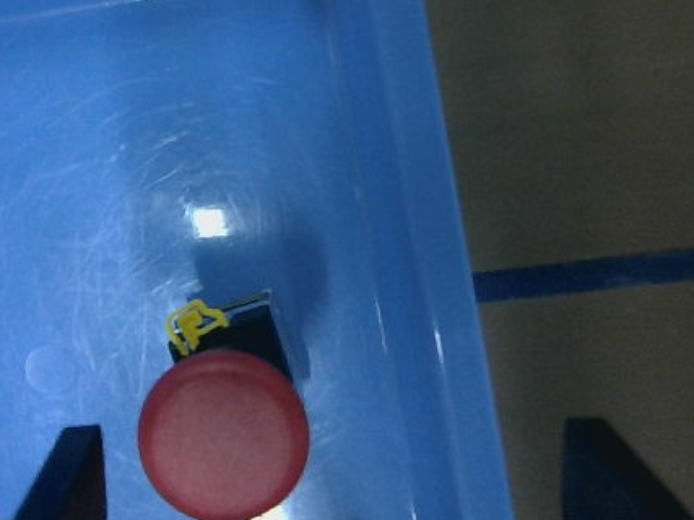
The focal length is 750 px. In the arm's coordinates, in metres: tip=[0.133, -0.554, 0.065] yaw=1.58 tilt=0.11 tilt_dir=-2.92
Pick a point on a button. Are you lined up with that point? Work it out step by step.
Button: at (223, 424)
Where the gripper would land: (317, 350)
Error right in the image ≈ -0.022 m
Error up in the image ≈ 0.003 m
Image right, in the arm's axes = (cos(yaw), sin(yaw)) = (cos(1.58), sin(1.58)) = (-0.009, 1.000)
Image up, in the arm's axes = (-sin(yaw), cos(yaw)) = (-1.000, -0.009)
Move = error right × image right + error up × image up = -0.022 × (-0.009, 1.000) + 0.003 × (-1.000, -0.009) = (-0.003, -0.022) m
Target = tip + move = (0.133, -0.554) + (-0.003, -0.022) = (0.130, -0.576) m
Distance to move = √((-0.003)² + (-0.022)²) = 0.022 m
Lined up (within 0.02 m)? 0.022 ≥ 0.02, so no
